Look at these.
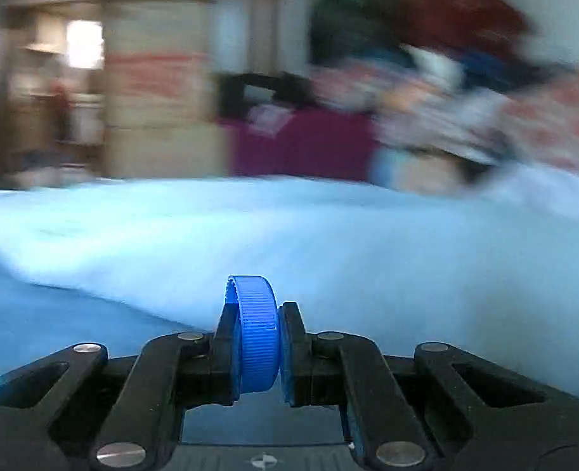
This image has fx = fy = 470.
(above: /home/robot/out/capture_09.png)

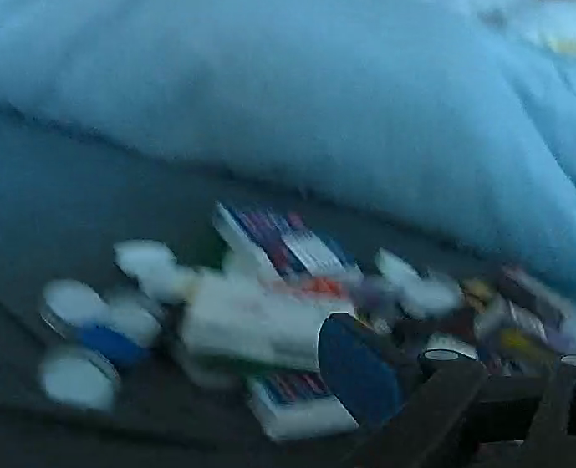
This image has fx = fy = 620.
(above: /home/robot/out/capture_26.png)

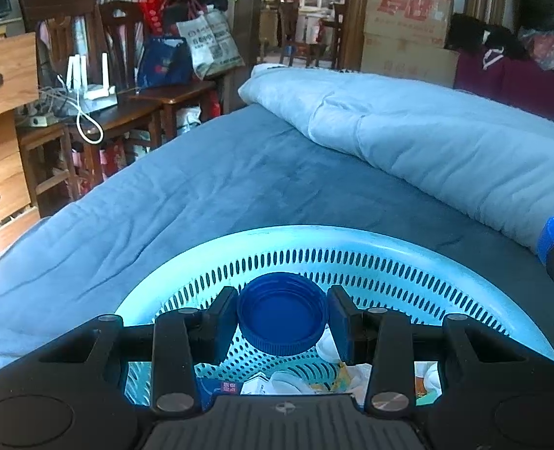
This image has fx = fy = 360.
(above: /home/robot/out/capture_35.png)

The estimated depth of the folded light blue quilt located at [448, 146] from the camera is 626 mm.
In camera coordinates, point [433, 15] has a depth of 1337 mm.
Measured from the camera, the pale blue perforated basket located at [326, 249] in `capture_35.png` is 381 mm away.
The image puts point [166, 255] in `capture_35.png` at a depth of 491 mm.
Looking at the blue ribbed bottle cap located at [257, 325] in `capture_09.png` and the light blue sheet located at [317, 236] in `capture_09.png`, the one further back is the light blue sheet.
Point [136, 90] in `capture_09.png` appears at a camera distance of 1663 mm.
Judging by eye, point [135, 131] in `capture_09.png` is 1677 mm from the camera.
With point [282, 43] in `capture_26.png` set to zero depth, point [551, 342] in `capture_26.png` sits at -157 mm.
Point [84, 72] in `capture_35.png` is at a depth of 1210 mm.
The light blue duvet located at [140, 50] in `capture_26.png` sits 565 mm from the camera.
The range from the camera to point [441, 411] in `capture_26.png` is 85 mm.
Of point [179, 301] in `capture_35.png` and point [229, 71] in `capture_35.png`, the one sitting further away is point [229, 71] in `capture_35.png`.
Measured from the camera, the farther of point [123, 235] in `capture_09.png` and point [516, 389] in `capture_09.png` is point [123, 235] in `capture_09.png`.
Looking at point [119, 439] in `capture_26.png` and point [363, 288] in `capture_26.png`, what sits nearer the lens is point [119, 439] in `capture_26.png`.
